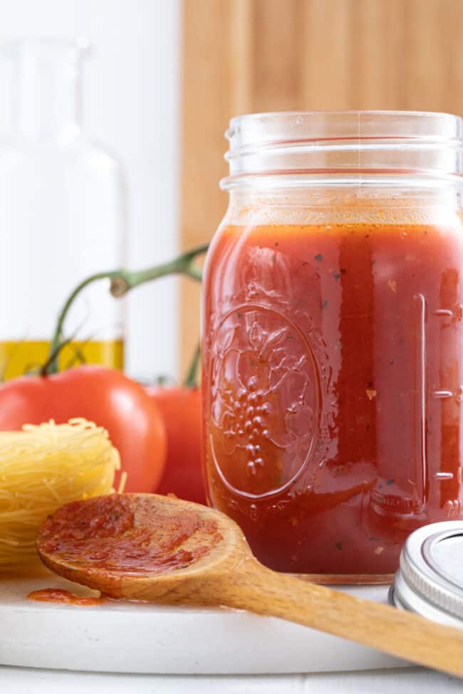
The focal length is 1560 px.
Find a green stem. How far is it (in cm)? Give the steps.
Pixel: (122, 288)
Edges: (42, 371), (206, 244)
Span in pixels = √((206 − 42)² + (371 − 244)²) = 207 px
True span ≈ 6.6 cm
Depth = focal length × true span / span in pixels = 1560 × 6.6 / 207 = 49.7 cm
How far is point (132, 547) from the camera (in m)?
0.401
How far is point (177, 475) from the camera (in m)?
0.510
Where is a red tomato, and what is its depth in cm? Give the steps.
Pixel: (181, 441)
Edges: (176, 387), (187, 500)
Span in pixels = √((187 − 176)² + (500 − 387)²) = 114 px
True span ≈ 3.7 cm
Depth = focal length × true span / span in pixels = 1560 × 3.7 / 114 = 50.6 cm
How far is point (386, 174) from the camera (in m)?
0.420
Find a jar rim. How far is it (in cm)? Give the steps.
Pixel: (347, 123)
Edges: (230, 123), (461, 123)
Span in pixels = 461 − 230 = 231 px
True span ≈ 6.2 cm
Depth = focal length × true span / span in pixels = 1560 × 6.2 / 231 = 41.9 cm
